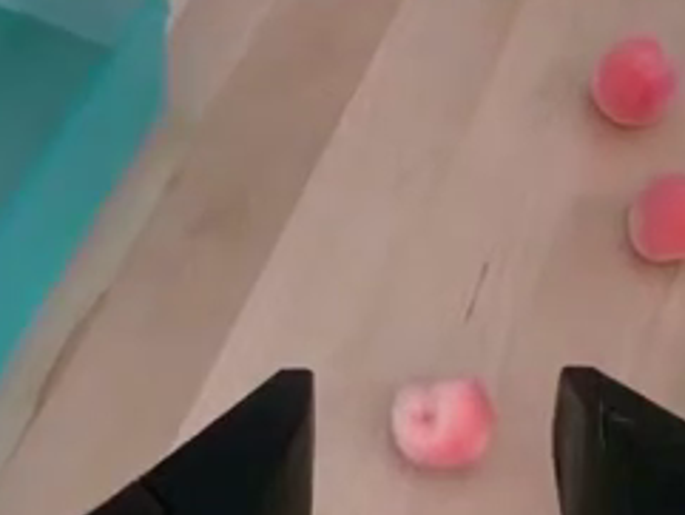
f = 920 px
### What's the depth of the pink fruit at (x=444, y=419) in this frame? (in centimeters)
29.3 cm.

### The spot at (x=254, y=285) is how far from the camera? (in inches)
13.2 in.

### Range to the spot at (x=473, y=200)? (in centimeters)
35.1 cm.

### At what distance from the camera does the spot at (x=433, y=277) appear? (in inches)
13.3 in.

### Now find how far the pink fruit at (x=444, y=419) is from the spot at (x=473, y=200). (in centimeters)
9.5 cm.

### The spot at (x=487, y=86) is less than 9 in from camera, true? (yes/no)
No.

